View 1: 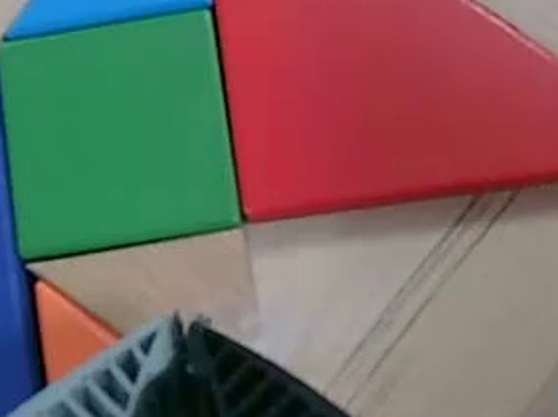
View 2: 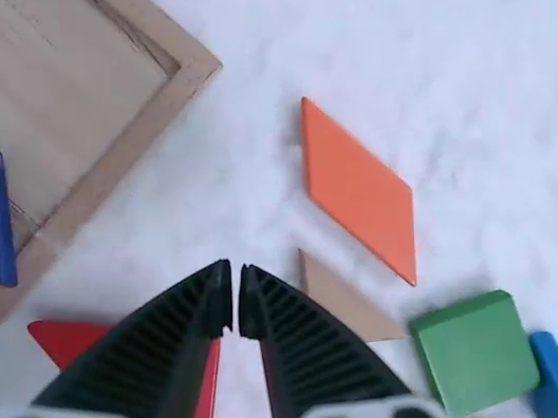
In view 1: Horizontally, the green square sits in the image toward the left.
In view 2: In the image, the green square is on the right.
